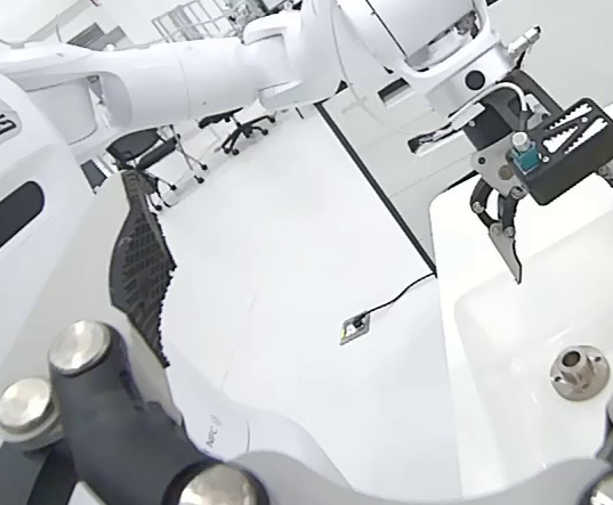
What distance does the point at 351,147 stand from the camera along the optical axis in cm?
116.9

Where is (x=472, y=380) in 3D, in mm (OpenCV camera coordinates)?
(164, 133, 582)

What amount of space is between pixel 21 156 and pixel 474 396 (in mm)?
441

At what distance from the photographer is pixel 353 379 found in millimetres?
1876

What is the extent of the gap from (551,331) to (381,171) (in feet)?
2.201

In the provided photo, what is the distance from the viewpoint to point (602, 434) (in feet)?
1.495

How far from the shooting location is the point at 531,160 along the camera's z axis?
12.16 inches

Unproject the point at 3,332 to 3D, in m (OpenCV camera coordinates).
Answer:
(-0.178, 0.044, 0.384)

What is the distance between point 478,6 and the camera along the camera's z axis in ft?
1.227

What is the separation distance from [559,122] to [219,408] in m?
0.357

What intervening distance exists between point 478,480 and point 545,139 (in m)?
0.327

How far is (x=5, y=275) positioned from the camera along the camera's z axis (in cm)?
38.9

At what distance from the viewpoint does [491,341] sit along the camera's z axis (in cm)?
61.5

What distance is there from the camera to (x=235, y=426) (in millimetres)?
507

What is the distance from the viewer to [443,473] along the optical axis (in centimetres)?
137.2

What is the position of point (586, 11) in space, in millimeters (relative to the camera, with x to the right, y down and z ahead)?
(522, -457, 932)
